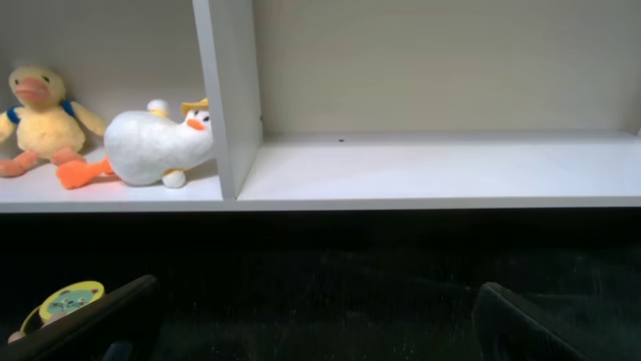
<question>the depth at pixel (528, 334)? Measure in inches. Use a full sentence.</question>
<answer>From the lens, pixel (528, 334) is about 2.9 in away.</answer>
<question>How much greater is the camera distance to pixel (284, 110) than to pixel (68, 193)? Measure in inches. Use a full sentence.</question>
<answer>The depth offset of pixel (284, 110) relative to pixel (68, 193) is 4.9 in.</answer>
<question>Between pixel (515, 311) and pixel (324, 170), which is nearer the lens? Use a full sentence.</question>
<answer>Between pixel (324, 170) and pixel (515, 311), the one that comes first in depth is pixel (515, 311).</answer>
